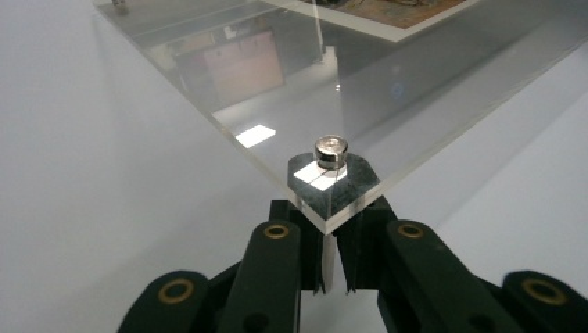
Work out which of the spot at pixel 587,199 and the spot at pixel 75,45 is closer to the camera. Tell me briefly.
That would be the spot at pixel 587,199.

The spot at pixel 373,246 to the spot at pixel 75,45, how far? Tell me briefly.
That's roughly 234 mm.

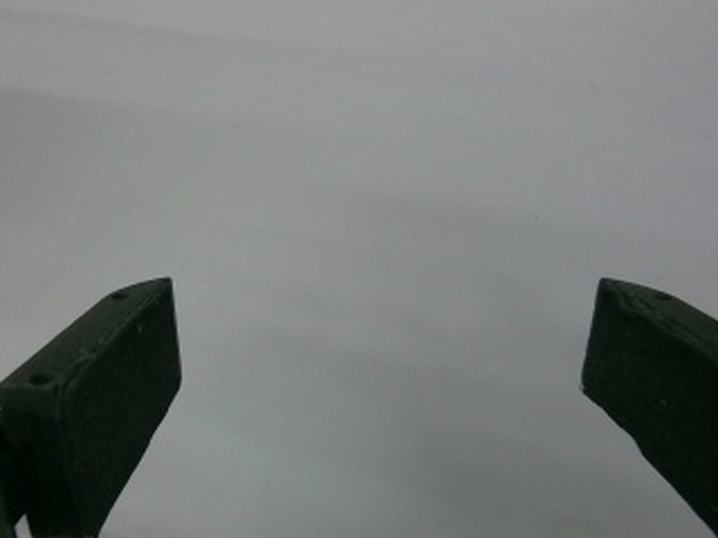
Work out which of the spot at pixel 600,447 and the spot at pixel 425,261 is closer to the camera. Tell me briefly.
That would be the spot at pixel 600,447.

The spot at pixel 306,317 to the spot at pixel 1,50, how far? Tell me briefly.
That's roughly 246 mm.

